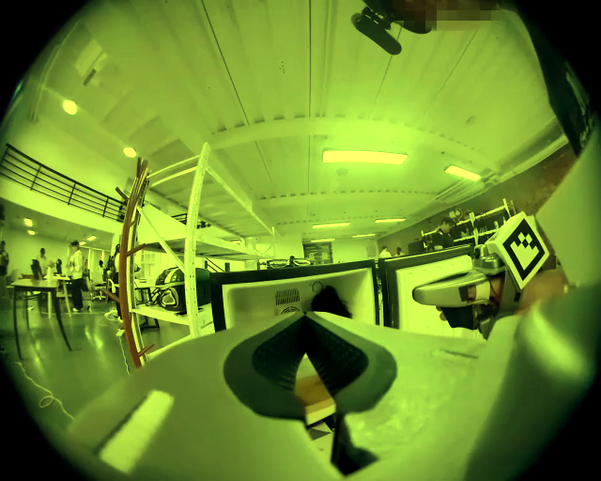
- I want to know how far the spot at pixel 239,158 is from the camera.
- Close to 1.88 m.
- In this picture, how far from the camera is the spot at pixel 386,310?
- It's about 0.33 m away.
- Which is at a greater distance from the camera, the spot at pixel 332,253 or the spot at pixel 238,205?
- It's the spot at pixel 332,253.
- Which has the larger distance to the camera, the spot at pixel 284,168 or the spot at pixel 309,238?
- The spot at pixel 309,238 is the farther one.
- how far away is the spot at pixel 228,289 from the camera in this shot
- The spot at pixel 228,289 sits about 0.23 m away.
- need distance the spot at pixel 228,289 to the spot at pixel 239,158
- ~2.30 m
